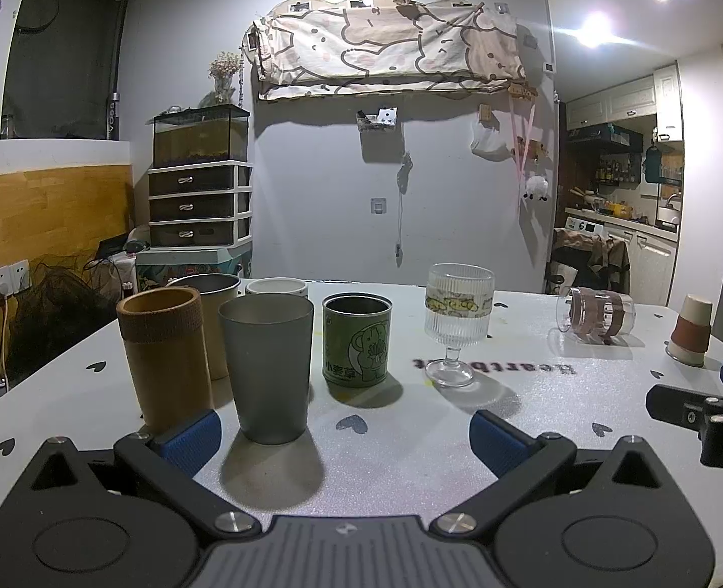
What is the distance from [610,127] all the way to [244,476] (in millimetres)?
3210

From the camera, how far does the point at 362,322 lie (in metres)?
0.364

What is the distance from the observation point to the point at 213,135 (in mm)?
1086

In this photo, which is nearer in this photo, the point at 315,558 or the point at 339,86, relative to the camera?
the point at 315,558

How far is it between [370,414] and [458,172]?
110.2 cm

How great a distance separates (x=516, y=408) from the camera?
34.8 cm

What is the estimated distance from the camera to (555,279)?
53.65 inches

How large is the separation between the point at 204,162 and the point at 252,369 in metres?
1.052

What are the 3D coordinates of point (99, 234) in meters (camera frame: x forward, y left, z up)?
(1.127, 0.950, 0.238)

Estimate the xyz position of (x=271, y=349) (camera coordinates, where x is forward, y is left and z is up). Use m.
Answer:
(0.258, 0.063, -0.039)

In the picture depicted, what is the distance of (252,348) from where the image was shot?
25.6 cm

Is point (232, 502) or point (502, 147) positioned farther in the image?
point (502, 147)

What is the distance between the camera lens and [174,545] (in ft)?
0.150

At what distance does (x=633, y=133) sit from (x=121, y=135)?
3391 mm

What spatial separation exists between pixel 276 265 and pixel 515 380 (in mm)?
1113

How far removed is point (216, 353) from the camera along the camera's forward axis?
1.215ft

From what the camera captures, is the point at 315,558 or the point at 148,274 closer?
the point at 315,558

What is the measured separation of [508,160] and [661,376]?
3.280ft

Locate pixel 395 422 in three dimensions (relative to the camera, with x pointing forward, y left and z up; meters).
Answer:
(0.326, -0.032, -0.115)

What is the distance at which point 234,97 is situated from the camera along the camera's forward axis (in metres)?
1.204

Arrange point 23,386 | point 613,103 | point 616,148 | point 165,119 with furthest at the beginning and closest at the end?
point 616,148, point 613,103, point 165,119, point 23,386

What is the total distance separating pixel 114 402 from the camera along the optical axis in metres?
0.319

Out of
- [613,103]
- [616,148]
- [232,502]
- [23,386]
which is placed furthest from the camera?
[616,148]
